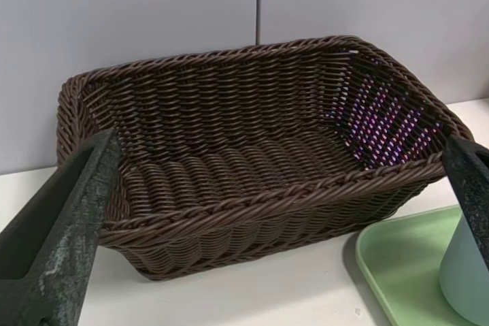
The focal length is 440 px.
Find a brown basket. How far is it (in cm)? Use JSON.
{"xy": [283, 137], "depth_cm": 46.9}
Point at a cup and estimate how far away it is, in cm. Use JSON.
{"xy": [468, 288], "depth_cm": 29.7}
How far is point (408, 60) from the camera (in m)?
0.486
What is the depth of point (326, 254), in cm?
36.5
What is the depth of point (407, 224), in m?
0.383
